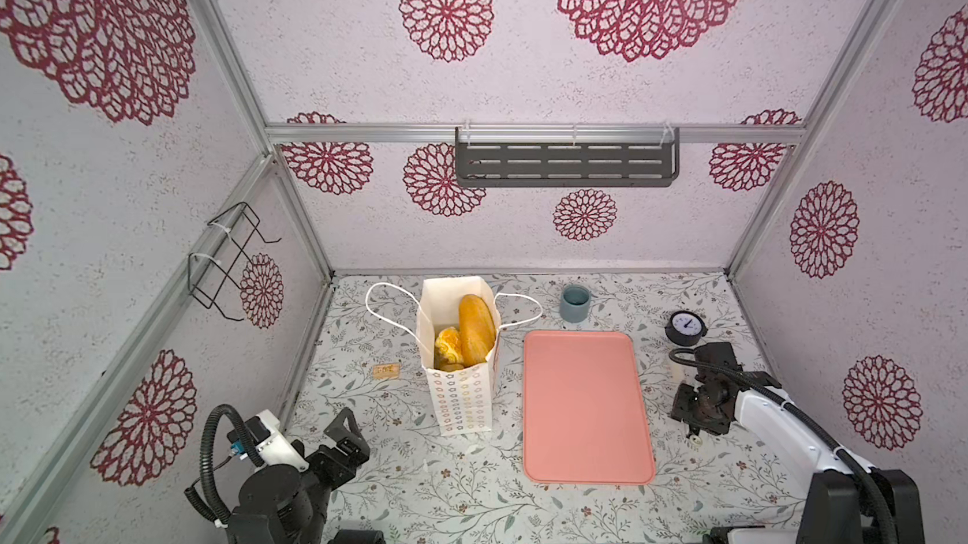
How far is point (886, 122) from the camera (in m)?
0.775
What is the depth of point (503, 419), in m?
0.955
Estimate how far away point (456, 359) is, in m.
0.850
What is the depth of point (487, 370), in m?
0.750
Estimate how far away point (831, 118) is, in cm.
90.4
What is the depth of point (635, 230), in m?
1.182
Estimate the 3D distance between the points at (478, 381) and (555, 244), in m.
0.591
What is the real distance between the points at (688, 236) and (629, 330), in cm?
33.7
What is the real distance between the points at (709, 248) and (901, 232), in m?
0.503
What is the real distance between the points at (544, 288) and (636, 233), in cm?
29.8
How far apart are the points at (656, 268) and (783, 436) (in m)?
0.811
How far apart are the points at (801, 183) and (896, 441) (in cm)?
59.2
